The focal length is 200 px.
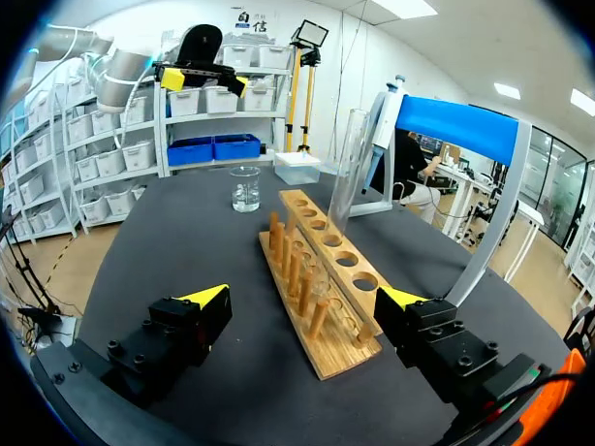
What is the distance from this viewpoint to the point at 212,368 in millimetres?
148

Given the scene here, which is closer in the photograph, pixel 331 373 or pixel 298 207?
pixel 331 373

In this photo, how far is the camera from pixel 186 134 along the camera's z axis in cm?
186.0

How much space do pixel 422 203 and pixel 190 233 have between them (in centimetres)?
171.8

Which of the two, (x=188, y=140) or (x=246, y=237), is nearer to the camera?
(x=246, y=237)

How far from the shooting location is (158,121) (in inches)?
49.74

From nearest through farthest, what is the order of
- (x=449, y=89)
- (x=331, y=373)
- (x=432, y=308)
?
(x=432, y=308) → (x=331, y=373) → (x=449, y=89)

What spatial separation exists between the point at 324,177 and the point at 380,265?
0.41 meters

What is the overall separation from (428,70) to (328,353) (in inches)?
178.72

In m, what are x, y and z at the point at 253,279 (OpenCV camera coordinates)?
(-0.059, 0.076, 0.262)

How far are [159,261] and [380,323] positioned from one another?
31.5cm

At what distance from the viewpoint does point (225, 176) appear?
1.992 feet

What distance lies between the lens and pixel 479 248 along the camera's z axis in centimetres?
17.2

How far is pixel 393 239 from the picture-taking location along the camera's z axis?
0.36 m

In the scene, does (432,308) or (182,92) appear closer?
(432,308)

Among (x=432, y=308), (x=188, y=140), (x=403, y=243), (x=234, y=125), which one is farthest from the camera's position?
(x=234, y=125)

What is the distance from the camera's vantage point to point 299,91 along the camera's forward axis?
6.670 ft

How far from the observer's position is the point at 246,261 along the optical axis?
0.959ft

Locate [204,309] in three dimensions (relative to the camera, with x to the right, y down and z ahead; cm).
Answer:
(-4.1, 3.9, 7.8)

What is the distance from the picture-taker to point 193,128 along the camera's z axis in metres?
1.86

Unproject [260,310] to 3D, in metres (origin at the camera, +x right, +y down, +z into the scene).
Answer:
(-0.044, 0.102, 0.220)

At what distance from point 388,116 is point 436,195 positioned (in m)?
1.59

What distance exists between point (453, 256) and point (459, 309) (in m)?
0.14
